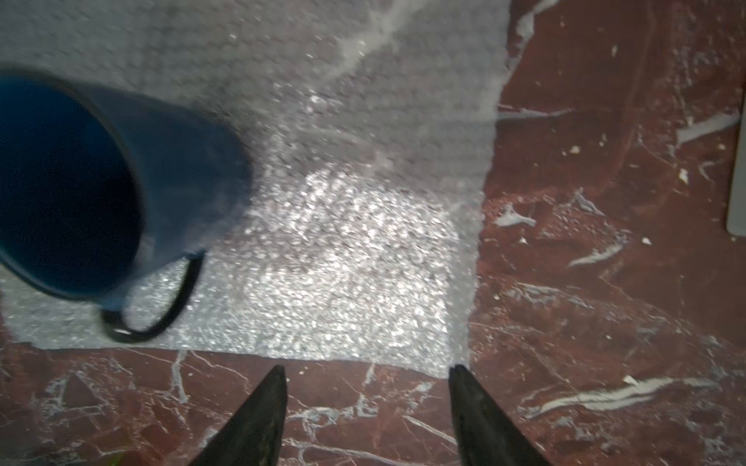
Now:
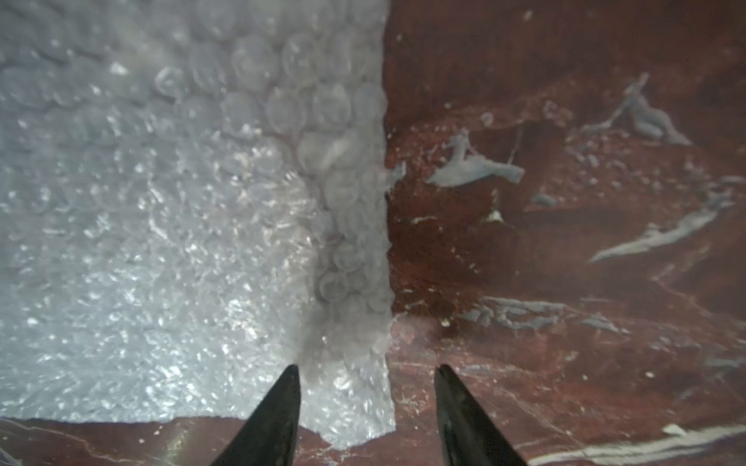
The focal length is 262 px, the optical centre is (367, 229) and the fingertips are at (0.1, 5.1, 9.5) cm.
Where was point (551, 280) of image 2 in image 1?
[550, 275]
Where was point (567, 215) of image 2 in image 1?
[555, 242]
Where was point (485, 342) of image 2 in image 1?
[517, 311]
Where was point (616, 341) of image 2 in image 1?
[587, 314]
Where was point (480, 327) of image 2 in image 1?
[515, 301]
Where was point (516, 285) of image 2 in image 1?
[533, 277]
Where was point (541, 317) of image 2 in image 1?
[547, 296]
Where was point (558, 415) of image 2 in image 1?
[560, 366]
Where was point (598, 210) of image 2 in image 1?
[569, 241]
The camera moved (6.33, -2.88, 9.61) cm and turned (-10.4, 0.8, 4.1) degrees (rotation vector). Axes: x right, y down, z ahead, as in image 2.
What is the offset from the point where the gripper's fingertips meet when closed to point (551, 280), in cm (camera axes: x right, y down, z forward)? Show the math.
Same point in image 1: (550, 275)
Lens distortion: small
Without the rotation = (550, 275) rotated by (10.4, -0.8, -4.1) degrees = (544, 214)
Parallax in y = 214 - 280 = -66 px
Pixels from centre = 214 - 229 = -15 px
Depth = (focal length · move down - pixels from centre · move ahead) / parallax = (262 · (-2.88) - (-15) · 9.61) / (-66) = (-754.56 - (-144.15)) / (-66) = -610.41 / (-66) = 9.2 cm
Right of the camera = (x - centre x) · depth / focal length = (551 - 367) · 9.2 / 262 = 6.5 cm
Down from the camera = (y - centre y) · depth / focal length = (280 - 229) · 9.2 / 262 = 1.8 cm
From the fingertips = (right, down, depth) - fingertips = (6.5, 1.8, 9.2) - (0.1, 5.1, 9.5) = (6.4, -3.3, -0.3) cm
Between the fingers? no
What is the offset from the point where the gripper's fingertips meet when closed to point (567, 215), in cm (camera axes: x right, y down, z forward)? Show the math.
Same point in image 1: (555, 242)
Lens distortion: small, but non-square pixels can throw off triangulation
Depth ≈ 7.9 cm
Right of the camera = (x - centre x) · depth / focal length = (567 - 367) · 7.9 / 262 = 6.0 cm
Down from the camera = (y - centre y) · depth / focal length = (215 - 229) · 7.9 / 262 = -0.4 cm
From the fingertips = (right, down, depth) - fingertips = (6.0, -0.4, 7.9) - (0.1, 5.1, 9.5) = (5.9, -5.5, -1.6) cm
Between the fingers? no
